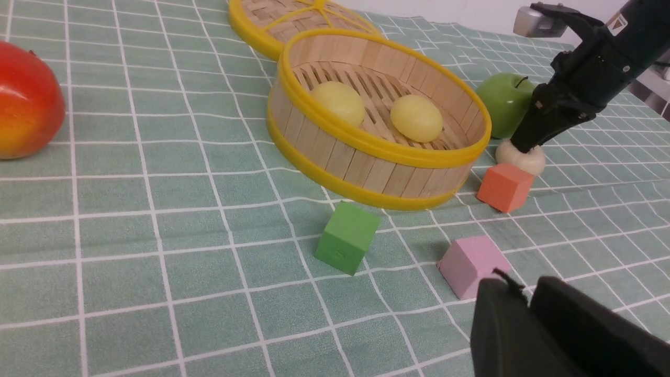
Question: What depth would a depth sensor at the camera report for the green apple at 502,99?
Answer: 21.3 inches.

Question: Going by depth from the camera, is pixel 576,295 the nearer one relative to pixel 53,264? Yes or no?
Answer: Yes.

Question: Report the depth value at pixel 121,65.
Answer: 17.7 inches.

